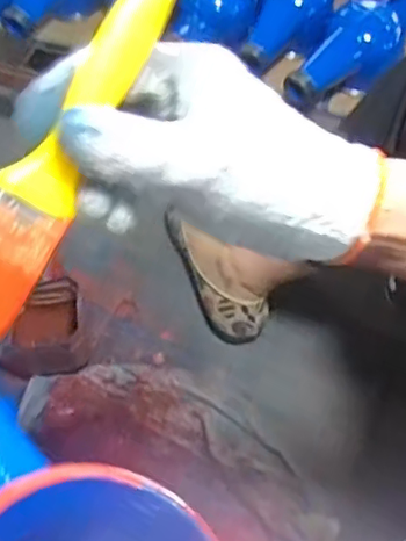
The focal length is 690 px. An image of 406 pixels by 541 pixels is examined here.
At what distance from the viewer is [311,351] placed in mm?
788

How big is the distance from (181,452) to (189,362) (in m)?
0.10

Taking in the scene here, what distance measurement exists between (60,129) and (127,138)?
25mm

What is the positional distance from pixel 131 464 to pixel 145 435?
1.27 inches

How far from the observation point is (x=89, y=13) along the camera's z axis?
869 millimetres

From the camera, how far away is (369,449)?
2.392 ft

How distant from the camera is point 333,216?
28.4 cm

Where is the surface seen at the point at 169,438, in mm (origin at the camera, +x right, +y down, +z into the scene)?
(-34, 173, 717)

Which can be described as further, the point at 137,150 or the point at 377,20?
the point at 377,20

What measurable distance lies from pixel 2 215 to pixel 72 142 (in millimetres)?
38

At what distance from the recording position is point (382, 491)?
0.69 metres

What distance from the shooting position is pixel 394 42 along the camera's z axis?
771mm

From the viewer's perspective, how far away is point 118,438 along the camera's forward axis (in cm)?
72.1

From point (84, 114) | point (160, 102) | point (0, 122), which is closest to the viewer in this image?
point (84, 114)

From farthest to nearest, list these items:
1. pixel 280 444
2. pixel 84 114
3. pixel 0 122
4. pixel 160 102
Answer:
1. pixel 0 122
2. pixel 280 444
3. pixel 160 102
4. pixel 84 114

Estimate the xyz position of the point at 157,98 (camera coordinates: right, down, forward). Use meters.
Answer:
(-0.019, -0.071, 0.282)

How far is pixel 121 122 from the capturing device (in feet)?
0.86

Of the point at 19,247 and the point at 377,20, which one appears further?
the point at 377,20

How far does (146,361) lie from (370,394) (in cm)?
24.9

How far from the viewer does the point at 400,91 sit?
0.46 metres

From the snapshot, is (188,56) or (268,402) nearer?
(188,56)

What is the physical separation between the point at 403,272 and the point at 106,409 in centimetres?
47.7

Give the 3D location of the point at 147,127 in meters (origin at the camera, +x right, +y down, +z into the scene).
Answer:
(-0.022, -0.057, 0.271)
